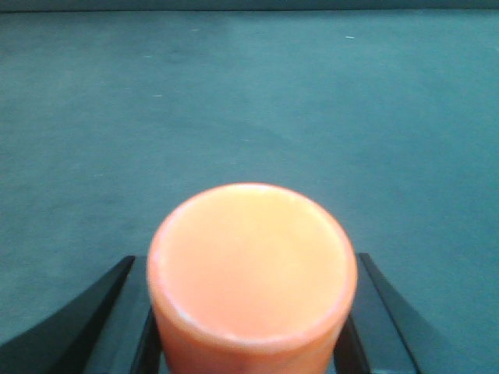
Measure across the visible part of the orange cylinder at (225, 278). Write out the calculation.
Physical size ≈ 4.6 cm
Opposite edges: (148, 278), (356, 278)
Apparent size = 356 - 148 = 208 px
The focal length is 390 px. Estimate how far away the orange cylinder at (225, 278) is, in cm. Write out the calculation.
Distance = focal length * physical size / apparent size = 390 * 4.6 / 208 = 8.6 cm
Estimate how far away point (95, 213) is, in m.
0.47
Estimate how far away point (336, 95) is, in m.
0.64
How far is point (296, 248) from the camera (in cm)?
9.1
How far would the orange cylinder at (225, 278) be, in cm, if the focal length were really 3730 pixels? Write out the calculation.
Distance = focal length * physical size / apparent size = 3730 * 4.6 / 208 = 82.5 cm
